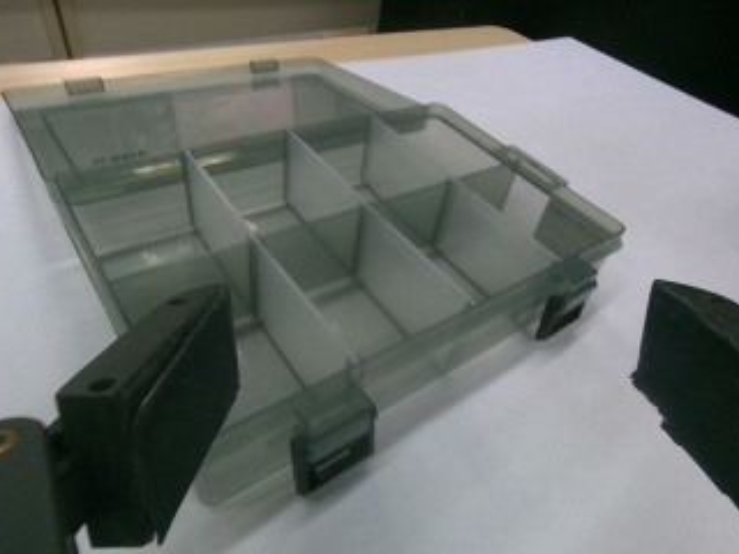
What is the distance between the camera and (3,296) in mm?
196

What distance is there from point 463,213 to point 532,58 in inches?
13.50

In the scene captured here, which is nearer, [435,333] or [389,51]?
[435,333]

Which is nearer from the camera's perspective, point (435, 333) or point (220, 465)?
point (220, 465)

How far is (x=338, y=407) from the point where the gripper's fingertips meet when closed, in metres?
0.047

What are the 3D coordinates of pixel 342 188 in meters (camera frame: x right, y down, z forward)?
(-0.011, -0.037, 0.212)

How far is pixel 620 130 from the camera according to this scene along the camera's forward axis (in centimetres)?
39.9

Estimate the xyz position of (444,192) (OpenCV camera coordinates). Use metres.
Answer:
(0.034, -0.038, 0.226)

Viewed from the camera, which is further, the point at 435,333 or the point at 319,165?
the point at 319,165

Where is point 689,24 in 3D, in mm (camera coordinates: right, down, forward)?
(548, -433, 831)

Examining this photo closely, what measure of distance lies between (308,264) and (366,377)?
0.235ft

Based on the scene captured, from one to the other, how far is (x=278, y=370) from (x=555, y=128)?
1.001 ft

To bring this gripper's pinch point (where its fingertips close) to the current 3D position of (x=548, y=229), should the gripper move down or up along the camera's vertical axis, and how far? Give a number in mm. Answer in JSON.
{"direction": "up", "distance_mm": 31}

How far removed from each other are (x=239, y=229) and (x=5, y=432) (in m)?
0.132

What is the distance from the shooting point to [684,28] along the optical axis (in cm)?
84.1

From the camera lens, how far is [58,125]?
0.932ft

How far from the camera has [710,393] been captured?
7.7 cm

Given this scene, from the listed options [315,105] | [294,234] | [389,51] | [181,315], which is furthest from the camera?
[389,51]

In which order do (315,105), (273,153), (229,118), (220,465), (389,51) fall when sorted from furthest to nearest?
1. (389,51)
2. (315,105)
3. (229,118)
4. (273,153)
5. (220,465)

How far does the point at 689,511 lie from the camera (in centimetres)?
16.9

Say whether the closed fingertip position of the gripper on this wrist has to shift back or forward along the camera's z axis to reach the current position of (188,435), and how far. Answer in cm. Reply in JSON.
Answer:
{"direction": "back", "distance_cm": 4.0}

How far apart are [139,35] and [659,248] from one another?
1.455 meters

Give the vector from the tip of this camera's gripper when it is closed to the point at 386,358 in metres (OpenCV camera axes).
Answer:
(-0.009, 0.017, 0.035)

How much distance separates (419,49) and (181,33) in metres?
1.136

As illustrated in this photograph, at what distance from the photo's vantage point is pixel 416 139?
0.937 feet

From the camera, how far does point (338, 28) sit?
164.5cm

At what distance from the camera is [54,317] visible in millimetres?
193
